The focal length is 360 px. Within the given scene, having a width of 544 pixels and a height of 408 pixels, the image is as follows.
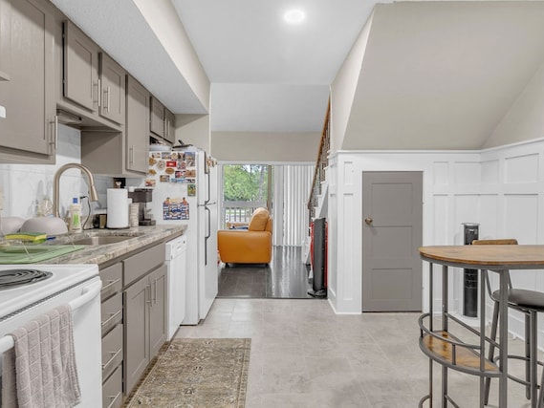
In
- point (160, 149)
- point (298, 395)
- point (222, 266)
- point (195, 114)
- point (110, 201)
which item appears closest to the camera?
point (298, 395)

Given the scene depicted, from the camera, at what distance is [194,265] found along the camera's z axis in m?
3.44

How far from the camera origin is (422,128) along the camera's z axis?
3583 millimetres

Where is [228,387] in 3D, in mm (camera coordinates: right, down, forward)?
(-284, 1184, 2308)

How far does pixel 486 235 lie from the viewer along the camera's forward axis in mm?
3707

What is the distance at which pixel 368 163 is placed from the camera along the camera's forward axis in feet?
12.4

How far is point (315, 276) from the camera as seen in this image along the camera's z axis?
4.45 meters

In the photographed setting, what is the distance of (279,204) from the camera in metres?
8.96

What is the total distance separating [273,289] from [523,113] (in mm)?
3248

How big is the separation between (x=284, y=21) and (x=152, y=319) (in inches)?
96.0

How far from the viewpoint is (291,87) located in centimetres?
579

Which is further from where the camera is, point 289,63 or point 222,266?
point 222,266

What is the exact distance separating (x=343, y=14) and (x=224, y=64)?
142 cm

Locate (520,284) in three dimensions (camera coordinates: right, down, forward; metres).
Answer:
(2.16, 0.70, 3.15)

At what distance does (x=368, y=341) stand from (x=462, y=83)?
237 cm

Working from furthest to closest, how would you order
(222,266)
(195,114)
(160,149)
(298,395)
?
(222,266) > (195,114) > (160,149) > (298,395)

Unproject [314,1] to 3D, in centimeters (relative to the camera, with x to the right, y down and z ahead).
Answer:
(30, -143, 254)

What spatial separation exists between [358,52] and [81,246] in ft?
8.44

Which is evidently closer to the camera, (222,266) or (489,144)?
(489,144)

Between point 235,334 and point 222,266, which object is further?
point 222,266

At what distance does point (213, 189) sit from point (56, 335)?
3.07 metres

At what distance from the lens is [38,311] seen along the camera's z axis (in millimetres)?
1050

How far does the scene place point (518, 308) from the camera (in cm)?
194
